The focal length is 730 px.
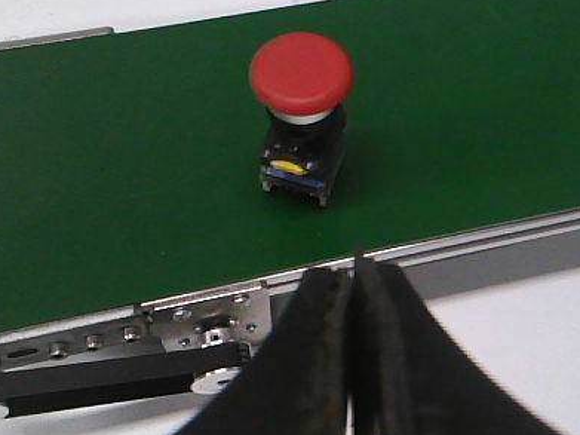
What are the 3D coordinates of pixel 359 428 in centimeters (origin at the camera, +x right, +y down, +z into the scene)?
(1.1, 3.2, 11.4)

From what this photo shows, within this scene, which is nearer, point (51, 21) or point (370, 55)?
point (370, 55)

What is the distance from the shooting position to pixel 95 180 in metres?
0.34

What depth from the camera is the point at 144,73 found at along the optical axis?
36.2cm

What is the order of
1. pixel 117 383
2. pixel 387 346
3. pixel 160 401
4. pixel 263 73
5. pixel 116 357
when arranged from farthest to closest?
pixel 160 401 → pixel 116 357 → pixel 117 383 → pixel 263 73 → pixel 387 346

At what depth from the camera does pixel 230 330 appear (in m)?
0.33

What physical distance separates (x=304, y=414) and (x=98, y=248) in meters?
0.26

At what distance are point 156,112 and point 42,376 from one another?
126 mm

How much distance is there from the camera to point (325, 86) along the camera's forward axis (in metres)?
0.25

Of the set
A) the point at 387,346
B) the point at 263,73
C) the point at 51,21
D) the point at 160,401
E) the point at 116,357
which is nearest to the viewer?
the point at 387,346

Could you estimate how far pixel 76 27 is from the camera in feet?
1.54

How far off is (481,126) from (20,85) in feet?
0.73

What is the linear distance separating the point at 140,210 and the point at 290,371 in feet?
0.82

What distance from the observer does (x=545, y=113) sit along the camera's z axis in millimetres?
342

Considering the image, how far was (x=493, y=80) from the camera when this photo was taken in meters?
0.35

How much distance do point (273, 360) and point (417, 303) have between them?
24 mm

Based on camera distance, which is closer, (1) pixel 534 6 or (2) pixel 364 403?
(2) pixel 364 403

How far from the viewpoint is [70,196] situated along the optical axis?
0.33 meters

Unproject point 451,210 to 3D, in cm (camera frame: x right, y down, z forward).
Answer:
(7.2, -0.3, 32.0)

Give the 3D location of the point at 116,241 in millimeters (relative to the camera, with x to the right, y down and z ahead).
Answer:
(-73, 10, 320)

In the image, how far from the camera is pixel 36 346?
30.6 centimetres

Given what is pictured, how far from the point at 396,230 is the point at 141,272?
0.11 meters
